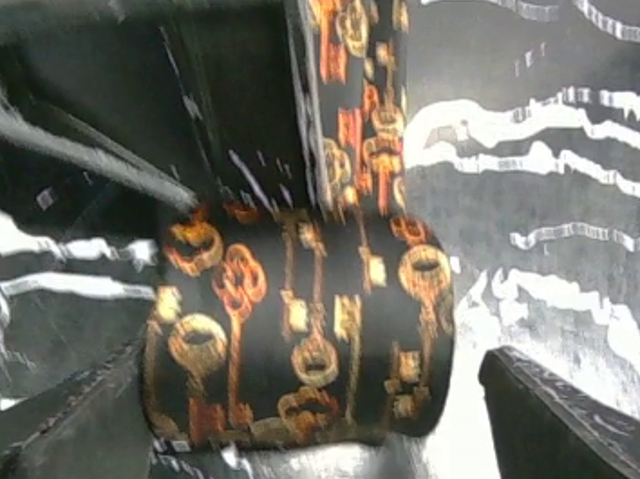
> Can you tell if pixel 149,118 is closer to the camera than pixel 163,465?
A. No
B. Yes
B
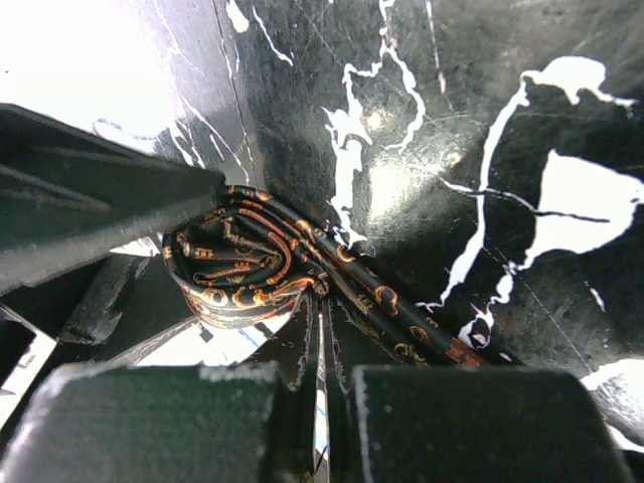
> Can you tell if pixel 101,108 is closer to the camera than pixel 222,71?
A. Yes
B. No
B
